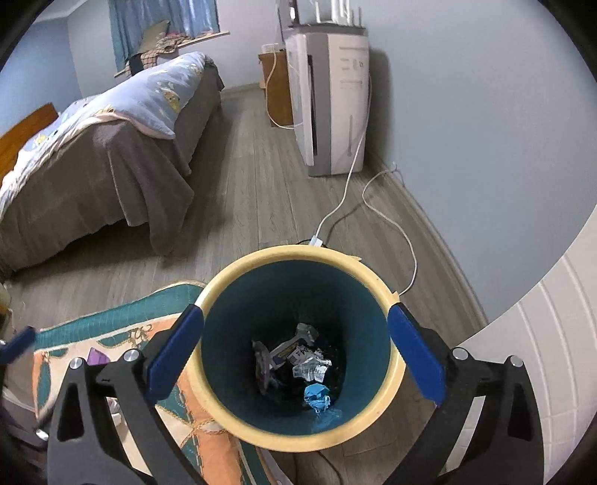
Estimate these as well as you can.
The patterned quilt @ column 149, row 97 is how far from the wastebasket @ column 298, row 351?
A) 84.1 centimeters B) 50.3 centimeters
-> A
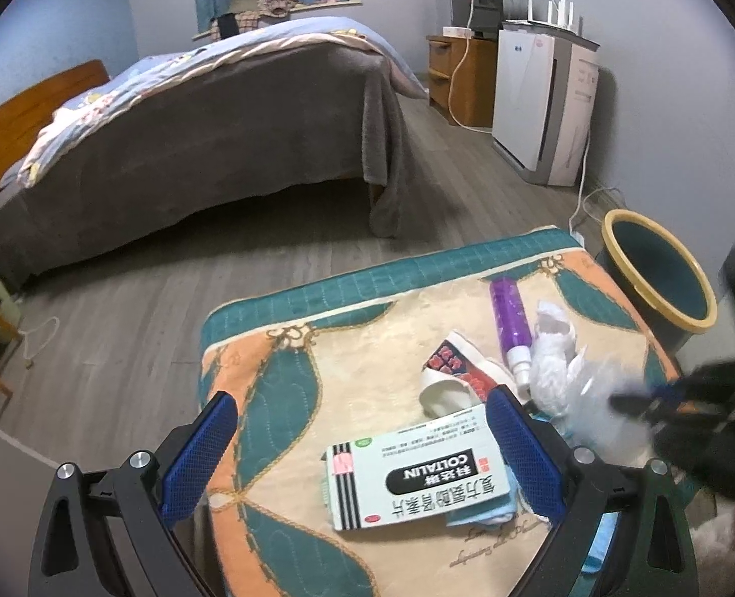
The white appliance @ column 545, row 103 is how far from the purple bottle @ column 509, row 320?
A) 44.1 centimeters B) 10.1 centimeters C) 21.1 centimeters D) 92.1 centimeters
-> D
